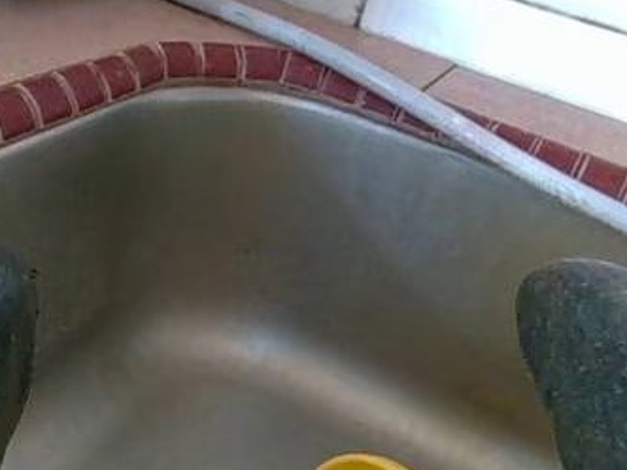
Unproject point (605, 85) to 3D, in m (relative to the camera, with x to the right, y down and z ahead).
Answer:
(0.135, -0.070, 0.373)

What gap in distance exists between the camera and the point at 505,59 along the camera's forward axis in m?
0.384

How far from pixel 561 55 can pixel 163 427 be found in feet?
0.836

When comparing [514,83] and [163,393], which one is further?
[514,83]

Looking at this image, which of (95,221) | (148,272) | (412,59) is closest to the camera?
(95,221)

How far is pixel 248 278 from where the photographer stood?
14.24 inches

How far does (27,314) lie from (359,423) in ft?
0.936

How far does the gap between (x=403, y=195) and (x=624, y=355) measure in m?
0.246

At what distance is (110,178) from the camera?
0.971ft

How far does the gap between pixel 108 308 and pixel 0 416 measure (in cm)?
25.6

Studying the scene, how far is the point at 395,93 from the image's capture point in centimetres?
32.3

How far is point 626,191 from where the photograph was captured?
0.306m

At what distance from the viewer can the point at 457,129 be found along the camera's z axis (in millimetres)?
313

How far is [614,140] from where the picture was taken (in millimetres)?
349

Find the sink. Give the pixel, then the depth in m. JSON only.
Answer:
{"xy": [235, 250], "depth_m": 0.352}

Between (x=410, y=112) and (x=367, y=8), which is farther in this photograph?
(x=367, y=8)

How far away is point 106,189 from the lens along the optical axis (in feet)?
0.971

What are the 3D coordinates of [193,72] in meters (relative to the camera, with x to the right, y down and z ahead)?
(-0.052, -0.069, 0.318)
